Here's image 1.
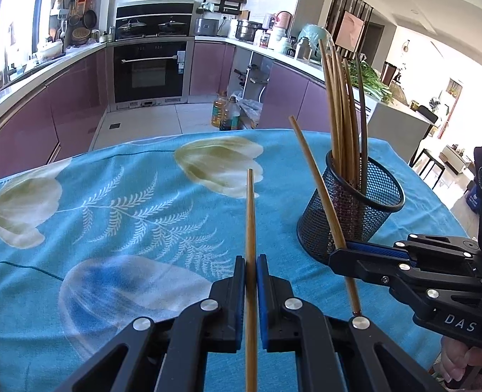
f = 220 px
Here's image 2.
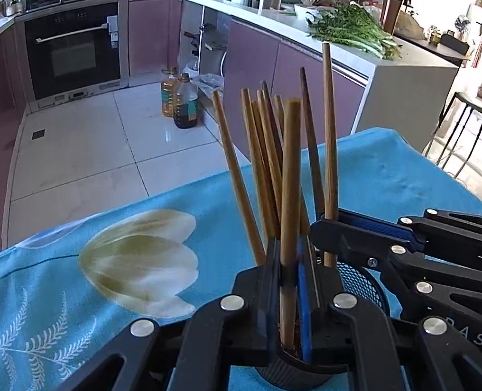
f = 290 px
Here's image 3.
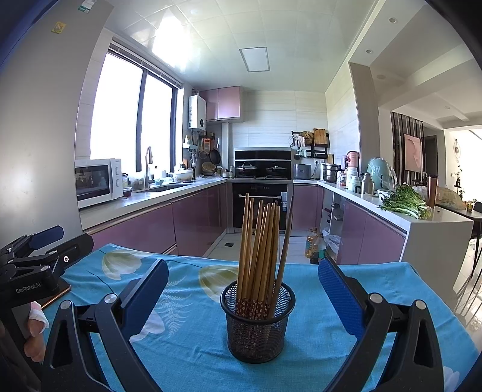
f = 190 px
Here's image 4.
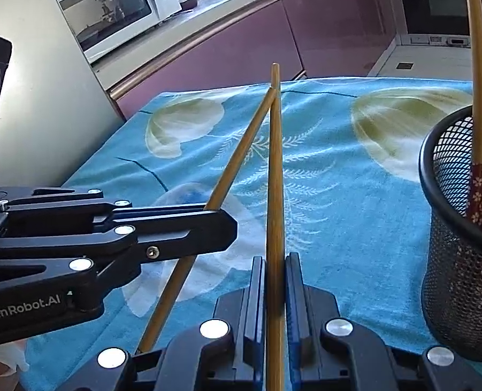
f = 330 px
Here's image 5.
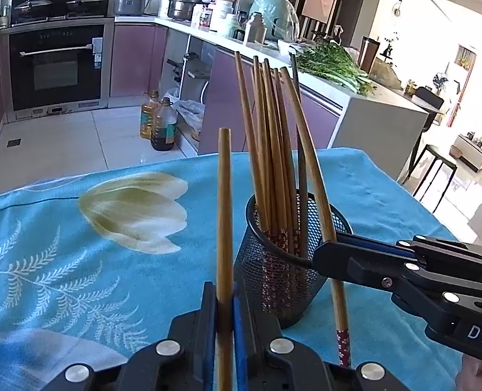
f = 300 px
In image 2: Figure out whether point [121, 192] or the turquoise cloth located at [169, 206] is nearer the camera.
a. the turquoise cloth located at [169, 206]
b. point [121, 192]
a
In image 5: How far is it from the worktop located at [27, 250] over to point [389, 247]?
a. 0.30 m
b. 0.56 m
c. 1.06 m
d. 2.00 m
a
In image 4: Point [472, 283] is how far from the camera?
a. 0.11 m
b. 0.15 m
a
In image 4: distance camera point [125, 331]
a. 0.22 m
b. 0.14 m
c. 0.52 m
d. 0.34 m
a
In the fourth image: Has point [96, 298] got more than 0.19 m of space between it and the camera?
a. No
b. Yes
a
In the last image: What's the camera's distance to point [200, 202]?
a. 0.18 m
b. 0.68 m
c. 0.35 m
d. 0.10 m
c
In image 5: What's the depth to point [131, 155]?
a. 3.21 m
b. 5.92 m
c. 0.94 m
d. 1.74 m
d
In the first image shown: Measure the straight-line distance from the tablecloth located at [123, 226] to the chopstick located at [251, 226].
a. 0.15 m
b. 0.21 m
a
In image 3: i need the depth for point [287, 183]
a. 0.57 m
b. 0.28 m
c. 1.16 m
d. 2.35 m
d
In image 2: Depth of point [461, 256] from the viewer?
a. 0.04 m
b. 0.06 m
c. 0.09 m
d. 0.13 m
d
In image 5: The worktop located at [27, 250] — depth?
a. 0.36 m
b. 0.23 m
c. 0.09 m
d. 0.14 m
b
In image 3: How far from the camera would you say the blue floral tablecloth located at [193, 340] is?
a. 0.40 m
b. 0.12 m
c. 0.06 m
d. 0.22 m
d
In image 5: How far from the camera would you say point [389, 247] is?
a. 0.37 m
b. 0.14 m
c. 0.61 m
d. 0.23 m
b
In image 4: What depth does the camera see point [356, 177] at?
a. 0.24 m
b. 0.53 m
a
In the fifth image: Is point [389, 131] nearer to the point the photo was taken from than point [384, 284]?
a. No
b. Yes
a
